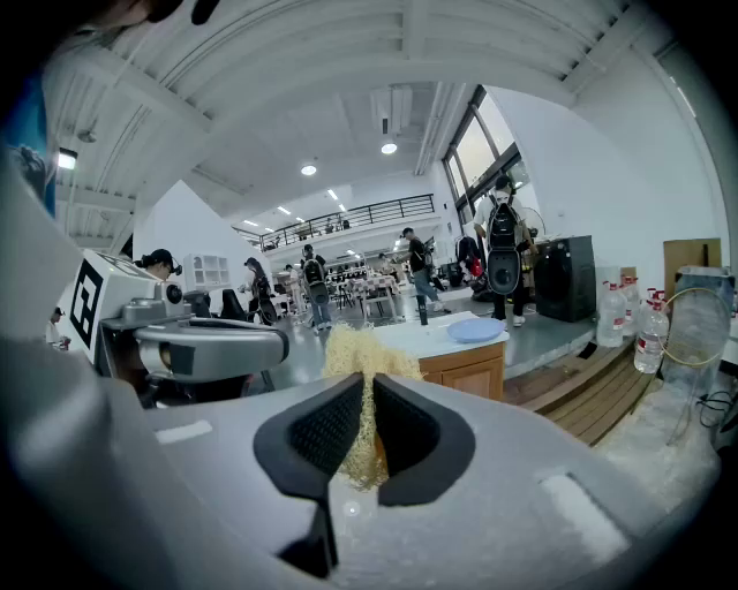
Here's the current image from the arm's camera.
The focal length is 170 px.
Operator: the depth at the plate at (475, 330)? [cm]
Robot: Roughly 66 centimeters.
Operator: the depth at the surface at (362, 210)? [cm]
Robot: Roughly 602 centimeters.
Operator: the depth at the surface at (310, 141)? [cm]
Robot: Roughly 370 centimeters.
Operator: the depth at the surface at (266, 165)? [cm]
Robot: Roughly 406 centimeters.
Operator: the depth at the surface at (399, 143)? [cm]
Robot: Roughly 432 centimeters.
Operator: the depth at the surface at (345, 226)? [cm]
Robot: Roughly 611 centimeters.
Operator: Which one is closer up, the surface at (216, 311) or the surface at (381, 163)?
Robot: The nearer one is the surface at (216, 311).
